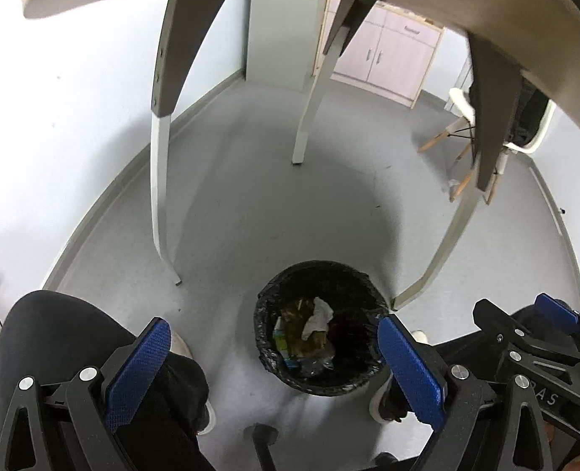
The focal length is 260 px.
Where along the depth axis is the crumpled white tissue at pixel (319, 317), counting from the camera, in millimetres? The depth is 535mm.
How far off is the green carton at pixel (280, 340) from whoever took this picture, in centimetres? I'd say 55.3cm.
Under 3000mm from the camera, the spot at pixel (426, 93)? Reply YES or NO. YES
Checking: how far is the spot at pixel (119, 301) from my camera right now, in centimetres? 61.4cm or so.
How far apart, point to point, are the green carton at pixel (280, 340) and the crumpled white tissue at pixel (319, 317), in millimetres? Around 105mm, point to point.
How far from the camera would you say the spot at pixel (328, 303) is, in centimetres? Maybe 58.1cm.
